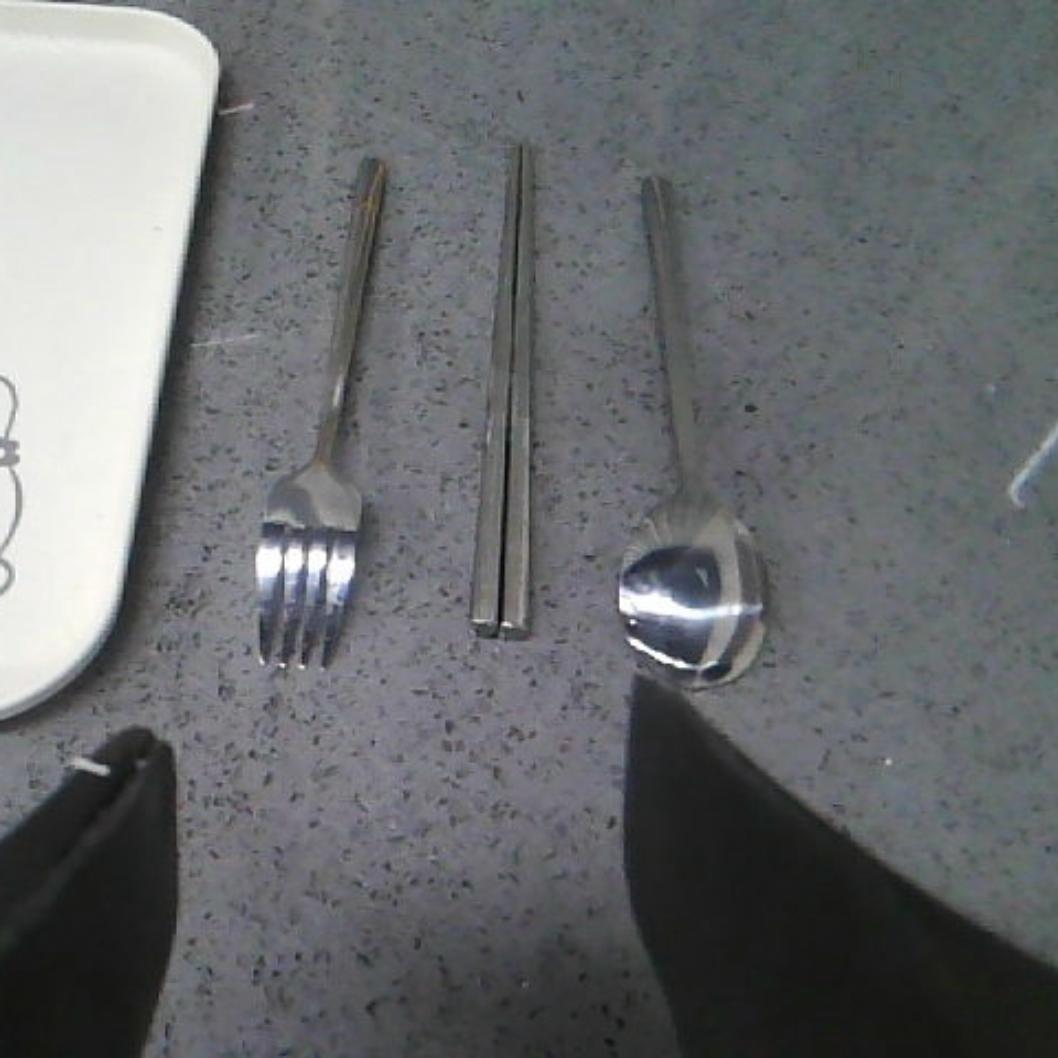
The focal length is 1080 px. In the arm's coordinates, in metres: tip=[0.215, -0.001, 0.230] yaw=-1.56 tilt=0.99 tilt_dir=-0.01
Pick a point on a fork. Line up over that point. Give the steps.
Fork: pixel (307, 552)
Where the gripper would land: (402, 1029)
Gap right in the picture: about -0.021 m
Gap up in the picture: about 0.107 m
Picture right, in the arm's axes = (cos(yaw), sin(yaw)) = (cos(-1.56), sin(-1.56)) = (0.011, -1.000)
Picture up, in the arm's axes = (-sin(yaw), cos(yaw)) = (1.000, 0.011)
Move = gap right * picture right + gap up * picture up = -0.021 * (0.011, -1.000) + 0.107 * (1.000, 0.011) = (0.107, 0.022) m
Target = tip + move = (0.215, -0.001) + (0.107, 0.022) = (0.322, 0.021) m
Length of the move = sqrt(0.107^2 + 0.022^2) = 0.109 m
Lined up already (within 0.02 m)? 0.109 >= 0.02, so no
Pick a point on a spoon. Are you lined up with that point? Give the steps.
Spoon: pixel (693, 567)
Where the gripper would land: (402, 1029)
Gap right in the picture: about 0.076 m
Gap up in the picture: about 0.104 m
Picture right, in the arm's axes = (cos(yaw), sin(yaw)) = (cos(-1.56), sin(-1.56)) = (0.011, -1.000)
Picture up, in the arm's axes = (-sin(yaw), cos(yaw)) = (1.000, 0.011)
Move = gap right * picture right + gap up * picture up = 0.076 * (0.011, -1.000) + 0.104 * (1.000, 0.011) = (0.105, -0.075) m
Target = tip + move = (0.215, -0.001) + (0.105, -0.075) = (0.320, -0.076) m
Length of the move = sqrt(0.105^2 + (-0.075)^2) = 0.129 m
Lined up (within 0.02 m)? 0.129 >= 0.02, so no
